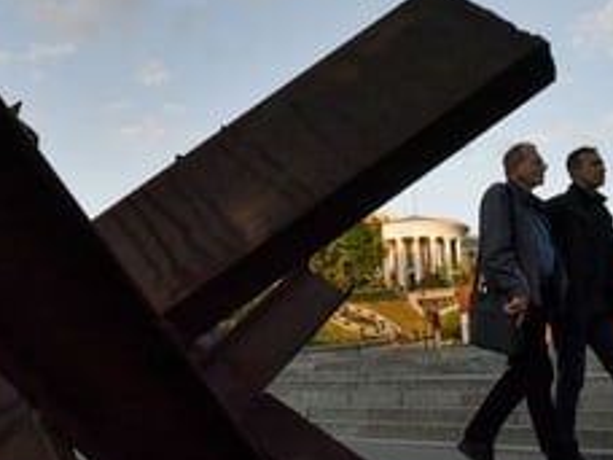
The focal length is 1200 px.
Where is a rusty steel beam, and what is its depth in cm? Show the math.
Location: (323, 154)
Edges: (135, 278), (517, 30)
Size in pixels = √((517 - 135)² + (278 - 30)²) = 455 px
True size ≈ 80.8 cm
Distance = focal length × true size / size in pixels = 1200 × 80.8 / 455 = 213.1 cm
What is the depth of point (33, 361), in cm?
168.8
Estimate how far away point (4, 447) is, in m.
1.99
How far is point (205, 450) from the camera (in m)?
1.79
